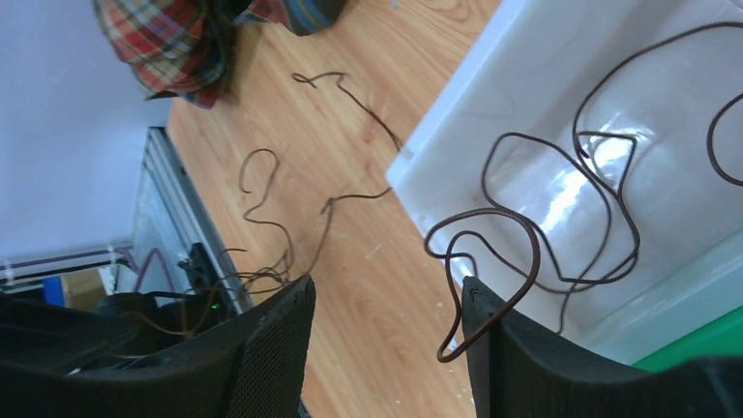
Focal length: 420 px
Tell me the along-axis distance from the gripper's tips to the plaid cloth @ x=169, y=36. A rough figure will do.
Answer: about 27 centimeters
Is the plaid cloth on the gripper's right or left side?
Answer: left
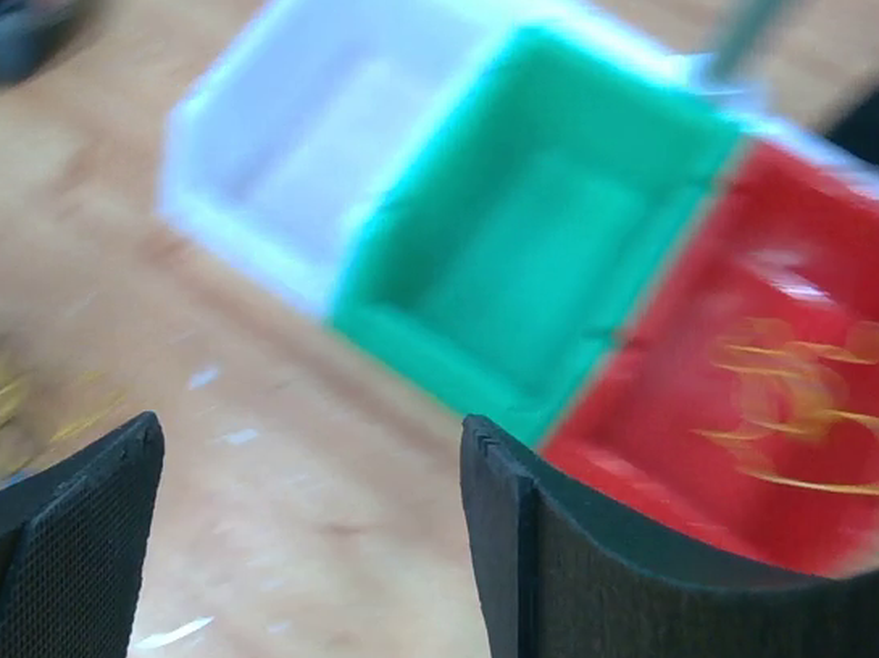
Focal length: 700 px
Tell me the along-axis distance from the gripper's tips to the metal pole. A rough figure will do.
Answer: about 24 centimeters
Is the metal pole on the gripper's right or left side?
Answer: right
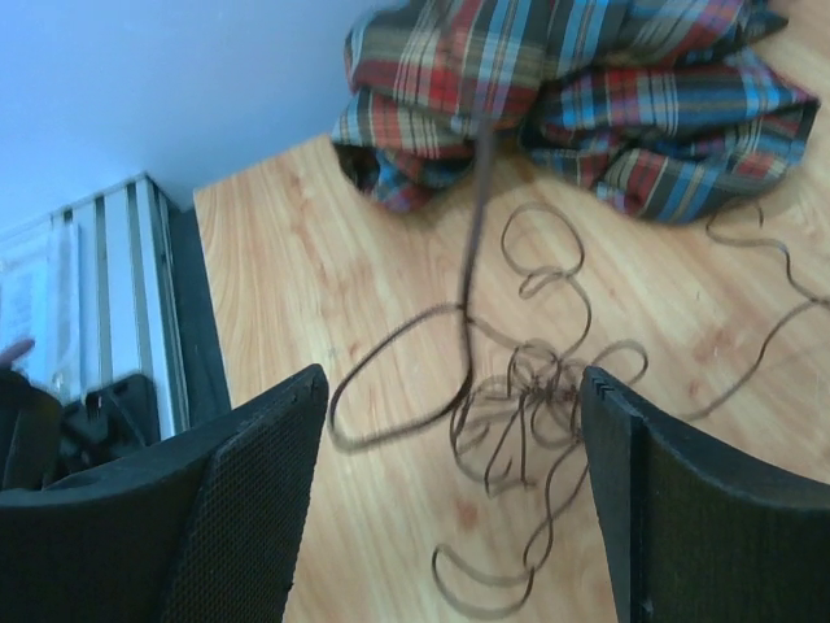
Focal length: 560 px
Tell me the along-axis distance from the gripper's tips to the plaid cloth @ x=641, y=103. A rough figure will do.
Answer: about 24 centimeters
Is the plaid cloth on the gripper's right or left side?
Answer: right
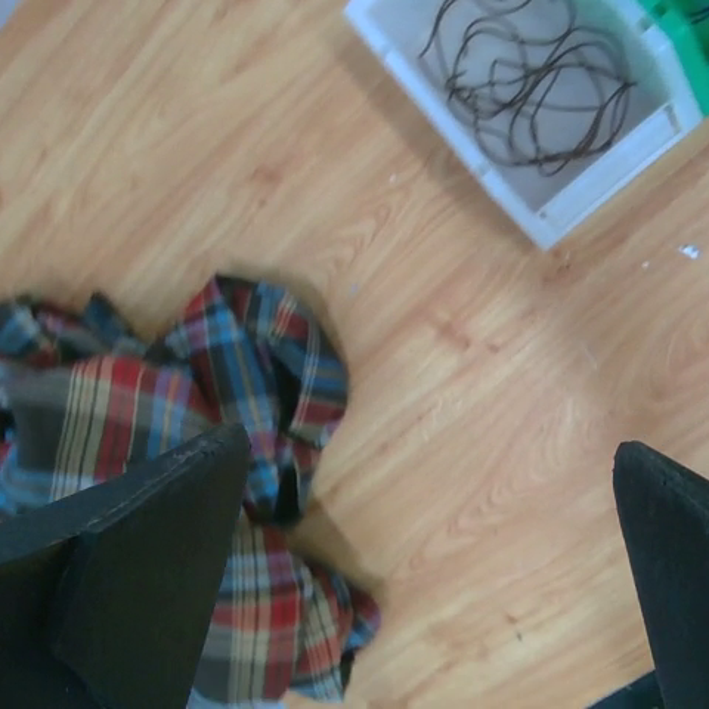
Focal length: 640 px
Tell me the along-axis distance from the gripper's tips to the plaid cloth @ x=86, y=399. A rough figure will do.
Answer: about 16 centimeters
Is the plaid cloth on the gripper's right or left side?
Answer: left
